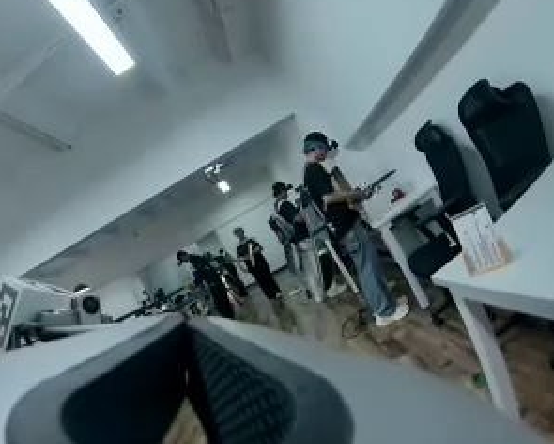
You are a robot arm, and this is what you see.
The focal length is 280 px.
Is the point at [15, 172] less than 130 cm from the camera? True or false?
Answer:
False
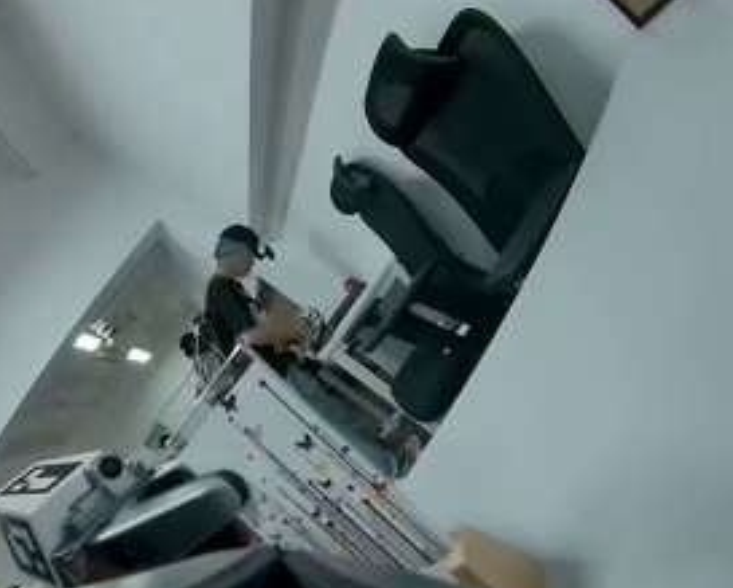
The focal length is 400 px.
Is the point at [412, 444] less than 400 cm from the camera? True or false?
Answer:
True
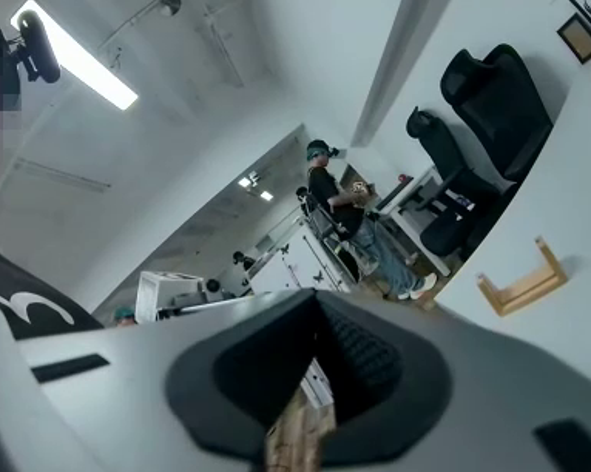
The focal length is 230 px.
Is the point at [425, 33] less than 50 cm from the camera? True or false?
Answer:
False
